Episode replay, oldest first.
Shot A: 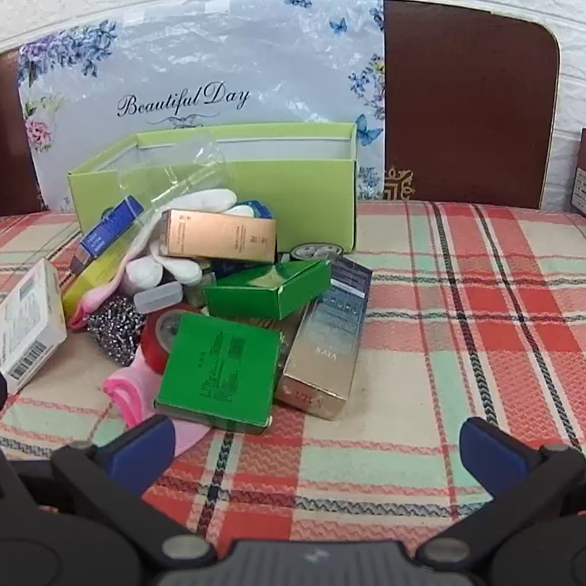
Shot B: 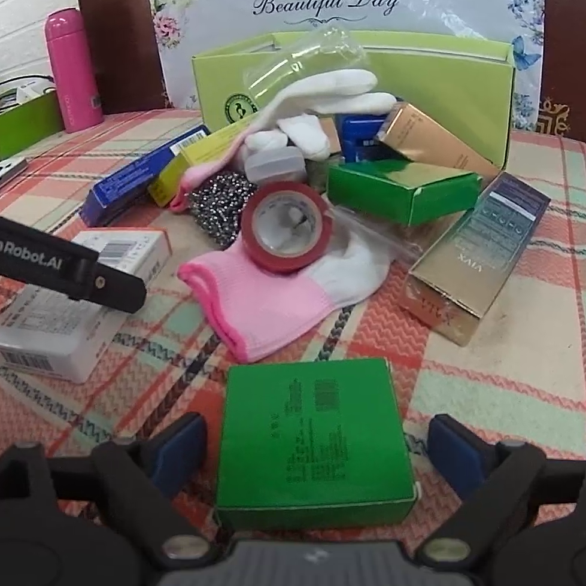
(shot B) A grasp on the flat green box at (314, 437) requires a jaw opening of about 5.6 cm.
